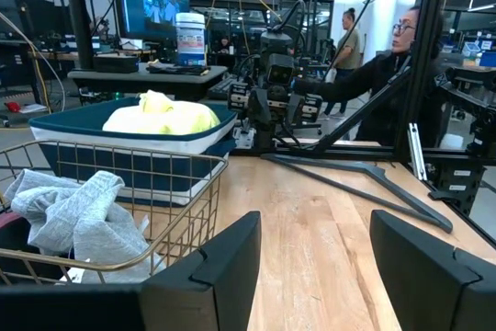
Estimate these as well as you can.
**Quick check: fingertips to the light grey cloth near (66, 208), along the approach axis, how far in cm?**
14.8 centimetres.

**To center the gripper on the light grey cloth near (66, 208), go left or right?**
Left.

**From the tips of the fingers, how far forward along the approach axis is the large yellow cloth near (162, 116) in cm?**
38.4 centimetres.

**Determine if the large yellow cloth near (162, 116) is positioned left of the end effector.**
Yes.

